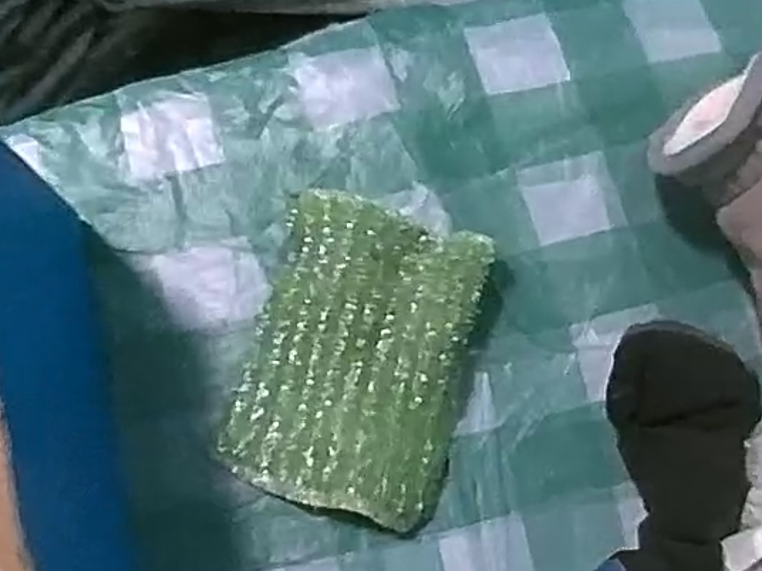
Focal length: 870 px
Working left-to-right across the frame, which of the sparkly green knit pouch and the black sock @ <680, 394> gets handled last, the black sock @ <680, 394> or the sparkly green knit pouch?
The black sock.
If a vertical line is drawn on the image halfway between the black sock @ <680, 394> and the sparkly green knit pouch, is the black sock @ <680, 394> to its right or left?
Right.
